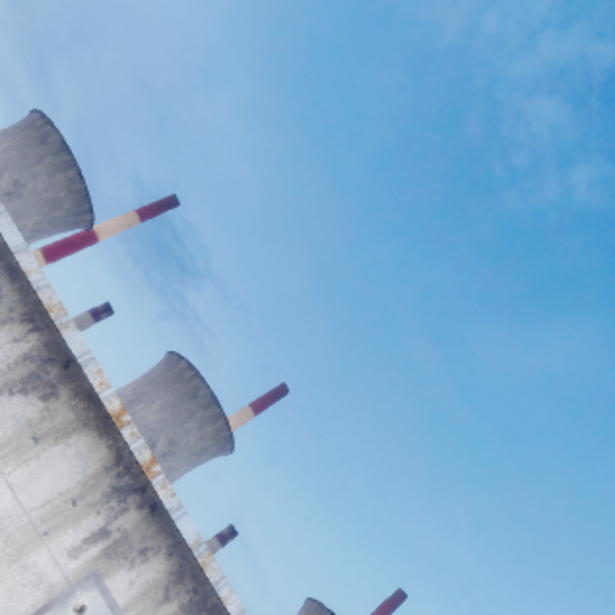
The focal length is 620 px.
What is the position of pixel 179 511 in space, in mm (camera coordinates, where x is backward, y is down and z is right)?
(-7121, 2398, -1521)

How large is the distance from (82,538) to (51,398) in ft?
5.40

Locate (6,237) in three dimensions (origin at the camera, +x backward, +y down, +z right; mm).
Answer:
(-7020, -764, -3420)

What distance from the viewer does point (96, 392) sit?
7.16 meters

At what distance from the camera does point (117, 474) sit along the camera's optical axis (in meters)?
7.30

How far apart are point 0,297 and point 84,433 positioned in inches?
73.0

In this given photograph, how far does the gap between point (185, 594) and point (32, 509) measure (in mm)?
2066

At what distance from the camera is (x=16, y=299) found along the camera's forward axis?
7283 mm

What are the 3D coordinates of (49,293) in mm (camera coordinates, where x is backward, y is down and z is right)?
(-7072, -132, -2971)

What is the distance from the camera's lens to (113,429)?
24.3ft

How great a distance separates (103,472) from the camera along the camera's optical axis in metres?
7.24

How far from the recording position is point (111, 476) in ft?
23.8

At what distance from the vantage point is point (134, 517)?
7.27 m

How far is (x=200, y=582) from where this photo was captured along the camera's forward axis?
7419mm

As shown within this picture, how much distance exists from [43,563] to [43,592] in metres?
0.31

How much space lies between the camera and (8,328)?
23.5 ft
